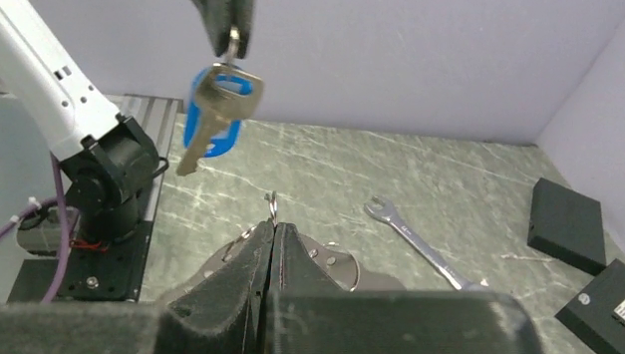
Q: I'd like to know which is nearer the camera: the point at [617, 293] or the point at [398, 297].
A: the point at [398, 297]
Q: what is distance of the point at [365, 177] to the camera
Report lengths in m.
A: 0.697 metres
Q: What depth would a depth sensor at the camera report for the point at [296, 204]? Report lengths in m.
A: 0.619 metres
